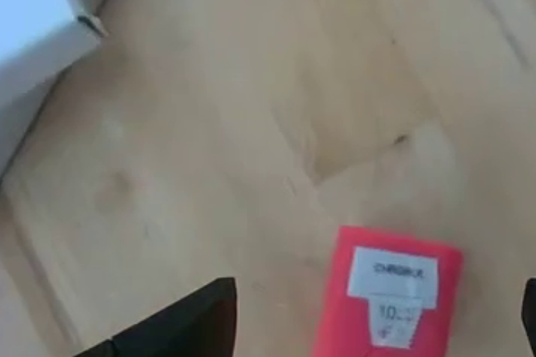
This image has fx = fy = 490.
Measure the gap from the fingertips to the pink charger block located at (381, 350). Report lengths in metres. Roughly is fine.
0.02
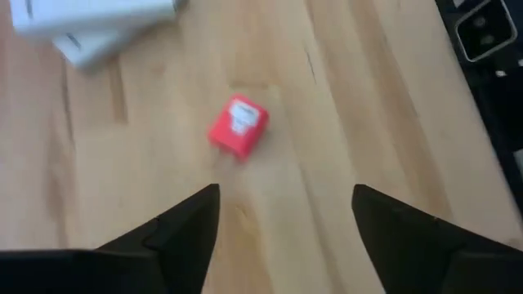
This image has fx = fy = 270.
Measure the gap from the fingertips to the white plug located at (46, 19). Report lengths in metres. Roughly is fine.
0.23
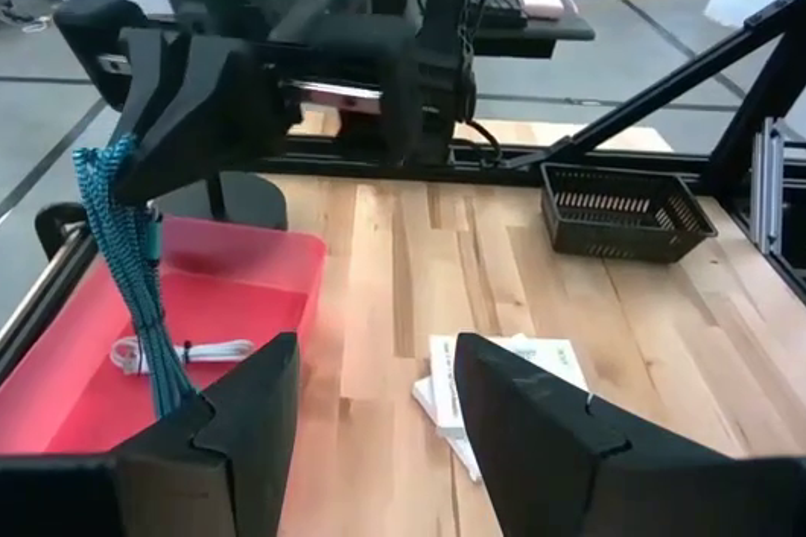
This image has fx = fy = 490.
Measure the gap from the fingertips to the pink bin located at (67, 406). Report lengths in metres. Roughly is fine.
0.37
